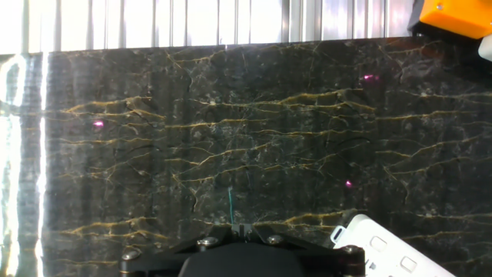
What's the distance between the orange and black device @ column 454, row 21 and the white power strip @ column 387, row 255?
258 mm.
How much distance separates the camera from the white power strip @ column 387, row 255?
385 mm.
